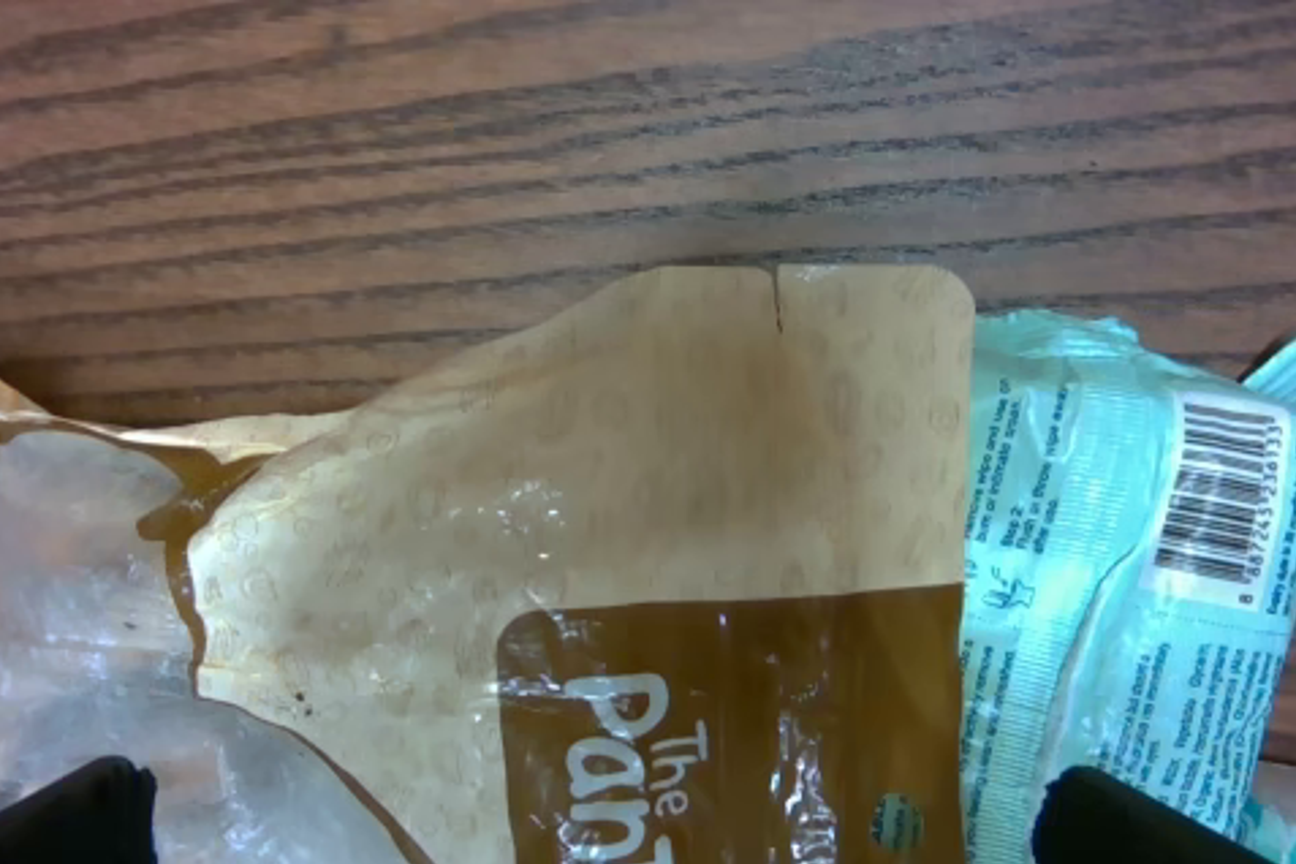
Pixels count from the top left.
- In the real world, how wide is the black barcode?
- 0.013m.
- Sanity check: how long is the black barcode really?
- 0.023m.
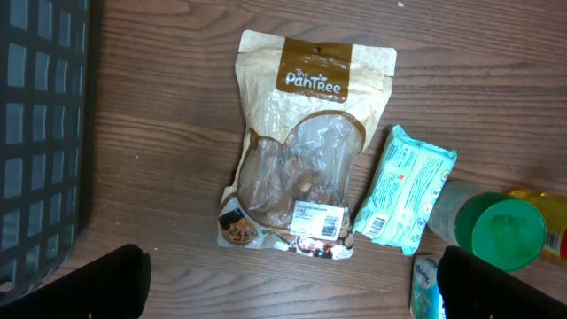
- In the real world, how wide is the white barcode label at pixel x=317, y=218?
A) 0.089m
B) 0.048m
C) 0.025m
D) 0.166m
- B) 0.048m
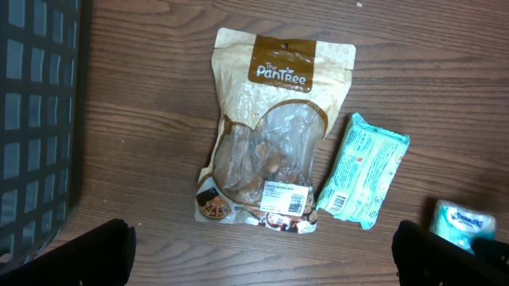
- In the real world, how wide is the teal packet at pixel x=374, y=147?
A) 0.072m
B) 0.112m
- A) 0.072m
